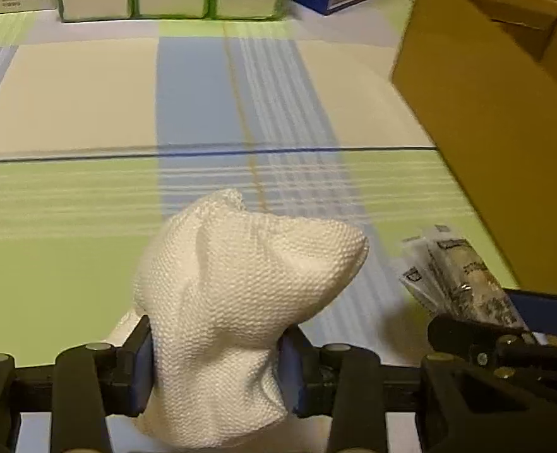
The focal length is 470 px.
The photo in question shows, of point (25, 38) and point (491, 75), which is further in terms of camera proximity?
point (25, 38)

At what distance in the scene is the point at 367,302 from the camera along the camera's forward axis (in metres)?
0.287

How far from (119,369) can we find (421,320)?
0.738 ft

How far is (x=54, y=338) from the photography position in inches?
9.06

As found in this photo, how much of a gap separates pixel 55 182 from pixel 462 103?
0.317m

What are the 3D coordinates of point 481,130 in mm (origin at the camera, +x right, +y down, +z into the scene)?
(159, -72, 338)

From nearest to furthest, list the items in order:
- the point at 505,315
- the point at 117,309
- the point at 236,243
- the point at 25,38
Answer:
the point at 236,243, the point at 505,315, the point at 117,309, the point at 25,38

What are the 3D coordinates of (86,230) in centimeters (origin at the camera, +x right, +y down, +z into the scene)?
(-12.1, 0.3, 28.0)

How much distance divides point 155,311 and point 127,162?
0.222 meters

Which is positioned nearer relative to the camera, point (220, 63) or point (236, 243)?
point (236, 243)

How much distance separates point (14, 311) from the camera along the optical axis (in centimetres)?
23.4

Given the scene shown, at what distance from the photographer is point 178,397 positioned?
0.417 ft

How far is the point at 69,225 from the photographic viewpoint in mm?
280

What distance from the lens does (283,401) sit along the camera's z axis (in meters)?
0.126

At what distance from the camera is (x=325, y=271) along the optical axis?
12.8cm

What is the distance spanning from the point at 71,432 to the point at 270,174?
28.8 centimetres

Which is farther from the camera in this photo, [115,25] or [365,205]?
[115,25]

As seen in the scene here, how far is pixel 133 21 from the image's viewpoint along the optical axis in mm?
451

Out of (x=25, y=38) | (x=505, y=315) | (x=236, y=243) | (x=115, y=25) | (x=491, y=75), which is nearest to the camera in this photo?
(x=236, y=243)

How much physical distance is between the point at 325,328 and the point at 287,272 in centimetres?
15.4

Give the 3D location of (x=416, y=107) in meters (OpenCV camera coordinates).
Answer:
(0.131, -0.109, 0.420)

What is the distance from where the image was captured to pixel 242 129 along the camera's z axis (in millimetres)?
369
